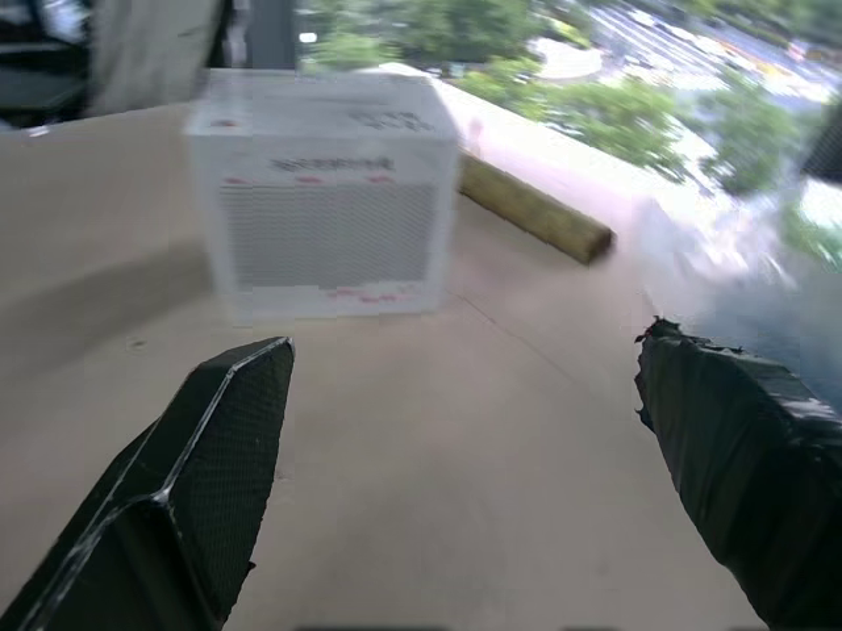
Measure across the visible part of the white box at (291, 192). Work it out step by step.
Real size ≈ 18.3 cm
Edges: (199, 199), (456, 180)
Size in pixels = √((456 − 199)² + (199 − 180)²) = 258 px
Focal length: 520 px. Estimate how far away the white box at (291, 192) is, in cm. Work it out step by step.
Depth = focal length × real size ÷ size in pixels = 520 × 18.3 ÷ 258 = 36.9 cm
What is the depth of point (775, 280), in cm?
37.1
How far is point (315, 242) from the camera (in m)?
0.39
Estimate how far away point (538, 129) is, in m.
0.76
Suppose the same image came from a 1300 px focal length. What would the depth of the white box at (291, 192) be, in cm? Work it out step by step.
Depth = focal length × real size ÷ size in pixels = 1300 × 18.3 ÷ 258 = 92.2 cm
